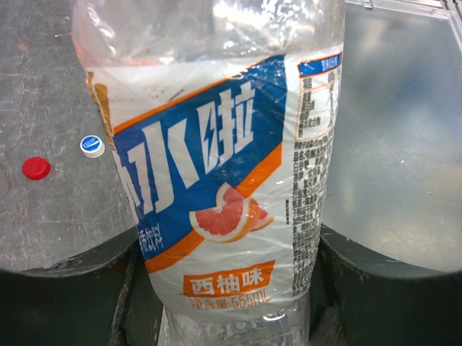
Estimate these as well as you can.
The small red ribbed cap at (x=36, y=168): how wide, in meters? 0.033 m, roughly.
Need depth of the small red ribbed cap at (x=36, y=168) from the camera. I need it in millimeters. It's about 380 mm away.
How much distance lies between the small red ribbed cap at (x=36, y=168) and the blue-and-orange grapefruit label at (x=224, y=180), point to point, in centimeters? Estimated: 41.4 cm.
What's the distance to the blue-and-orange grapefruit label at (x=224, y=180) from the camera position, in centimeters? The depth is 6.5 cm.
